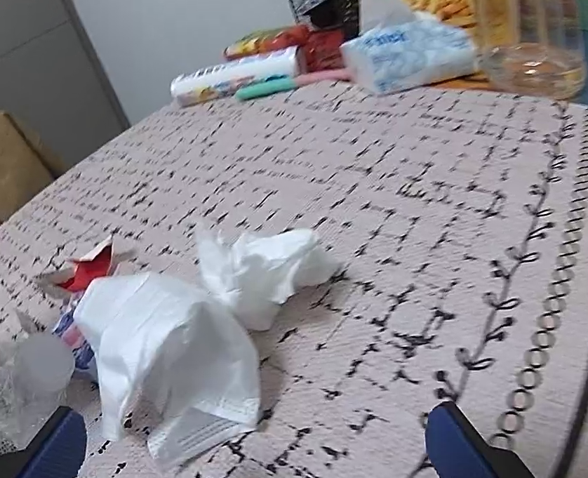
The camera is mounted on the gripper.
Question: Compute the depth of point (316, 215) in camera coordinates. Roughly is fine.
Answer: 30 cm, roughly.

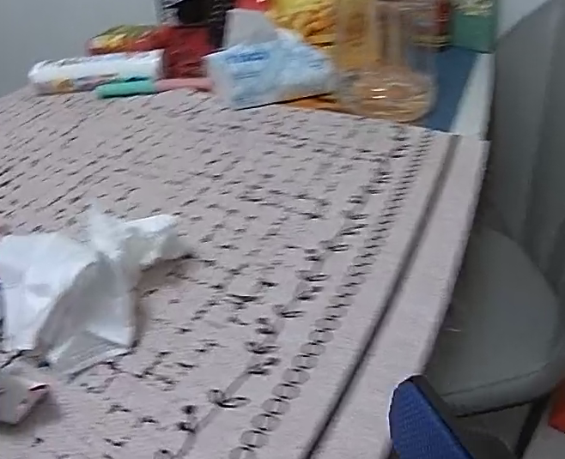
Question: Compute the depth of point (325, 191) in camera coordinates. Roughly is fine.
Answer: 45 cm, roughly.

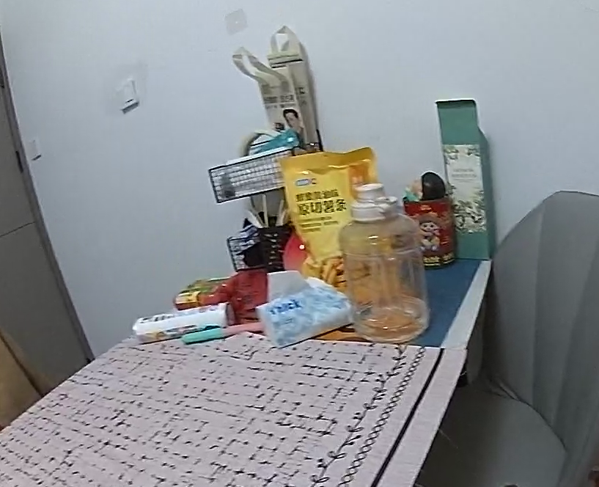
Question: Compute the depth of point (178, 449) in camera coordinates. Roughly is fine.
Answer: 49 cm, roughly.

